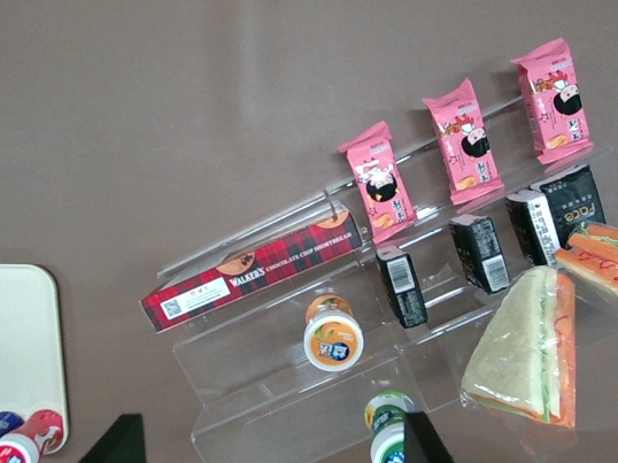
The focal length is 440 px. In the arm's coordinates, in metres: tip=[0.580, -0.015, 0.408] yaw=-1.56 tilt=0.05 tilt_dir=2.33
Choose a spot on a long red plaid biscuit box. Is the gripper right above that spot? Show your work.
Long red plaid biscuit box: at (182, 299)
Spot straight below the gripper: (307, 269)
Offset right in the picture ≈ -0.131 m
Offset up in the picture ≈ -0.029 m
Picture right, in the arm's axes = (cos(yaw), sin(yaw)) = (cos(-1.56), sin(-1.56)) = (0.011, -1.000)
Picture up, in the arm's axes = (-sin(yaw), cos(yaw)) = (1.000, 0.011)
Move = offset right × picture right + offset up × picture up = -0.131 × (0.011, -1.000) + (-0.029) × (1.000, 0.011) = (-0.030, 0.131) m
Goal = tip + move = (0.580, -0.015) + (-0.030, 0.131) = (0.550, 0.116) m
Length of the move = √((-0.030)² + 0.131²) = 0.134 m
Lined up (within 0.02 m)? 0.134 ≥ 0.02, so no
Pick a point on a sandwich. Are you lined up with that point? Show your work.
Sandwich: at (522, 368)
Spot straight below the gripper: (307, 269)
Offset right in the picture ≈ 0.170 m
Offset up in the picture ≈ -0.061 m
Picture right, in the arm's axes = (cos(yaw), sin(yaw)) = (cos(-1.56), sin(-1.56)) = (0.011, -1.000)
Picture up, in the arm's axes = (-sin(yaw), cos(yaw)) = (1.000, 0.011)
Move = offset right × picture right + offset up × picture up = 0.170 × (0.011, -1.000) + (-0.061) × (1.000, 0.011) = (-0.059, -0.171) m
Goal = tip + move = (0.580, -0.015) + (-0.059, -0.171) = (0.521, -0.186) m
Length of the move = √((-0.059)² + (-0.171)²) = 0.181 m
Lined up (within 0.02 m)? 0.181 ≥ 0.02, so no
